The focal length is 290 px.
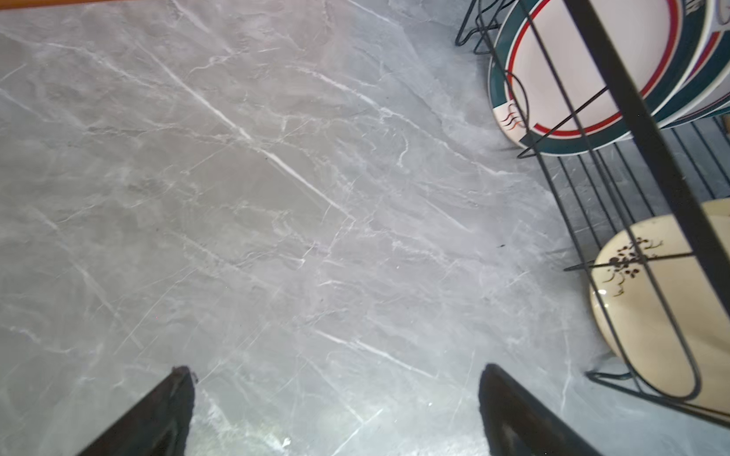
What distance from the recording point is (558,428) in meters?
0.07

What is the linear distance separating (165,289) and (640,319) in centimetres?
47.3

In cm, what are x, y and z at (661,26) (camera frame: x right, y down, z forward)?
(23.4, -15.0, 25.1)

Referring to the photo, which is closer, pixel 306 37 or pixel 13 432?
pixel 13 432

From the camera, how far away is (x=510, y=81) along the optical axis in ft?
1.19

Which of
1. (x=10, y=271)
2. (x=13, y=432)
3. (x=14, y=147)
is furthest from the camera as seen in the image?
(x=14, y=147)

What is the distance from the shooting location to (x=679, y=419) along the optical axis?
32.5cm

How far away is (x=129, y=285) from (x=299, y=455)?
0.727 ft

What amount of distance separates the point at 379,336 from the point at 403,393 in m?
0.05

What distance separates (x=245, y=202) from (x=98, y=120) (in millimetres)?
197

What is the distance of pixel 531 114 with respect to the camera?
0.35m

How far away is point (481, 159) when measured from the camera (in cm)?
36.3

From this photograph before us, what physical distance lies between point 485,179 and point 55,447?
1.591ft

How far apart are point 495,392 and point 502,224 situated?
28.5 cm

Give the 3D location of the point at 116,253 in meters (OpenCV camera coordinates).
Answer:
(-0.254, 0.024, 0.280)

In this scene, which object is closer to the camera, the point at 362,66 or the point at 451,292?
the point at 451,292

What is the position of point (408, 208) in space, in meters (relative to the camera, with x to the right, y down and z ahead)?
(0.046, -0.021, 0.336)

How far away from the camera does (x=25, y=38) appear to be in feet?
1.04

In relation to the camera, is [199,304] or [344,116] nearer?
[199,304]

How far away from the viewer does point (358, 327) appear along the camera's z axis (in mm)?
300

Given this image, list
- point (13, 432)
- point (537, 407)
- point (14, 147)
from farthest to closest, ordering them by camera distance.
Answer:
point (14, 147)
point (13, 432)
point (537, 407)

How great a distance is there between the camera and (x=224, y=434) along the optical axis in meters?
0.26

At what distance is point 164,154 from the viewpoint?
310 millimetres
